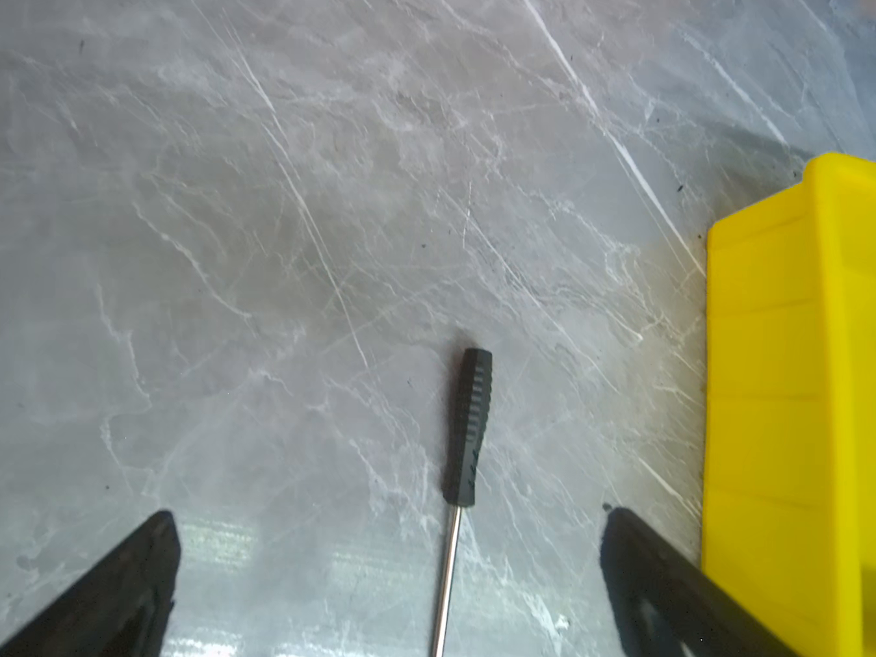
<question>In which lateral direction, left or right, does the yellow bin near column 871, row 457 sit relative to the gripper?
A. right
B. left</question>
<answer>A. right</answer>
<question>Left or right: which way must the jaws travel to line up with the screwdriver?
A. right
B. left</question>
<answer>A. right</answer>
<question>if the hand moves 0.3 m straight ahead, does it still fall short of the yellow bin
A. Yes
B. No</question>
<answer>B. No</answer>
<question>Robot, how far forward along the approach axis is the screwdriver from your fingertips?
A. 0.196 m
B. 0.064 m
C. 0.343 m
D. 0.112 m</question>
<answer>D. 0.112 m</answer>
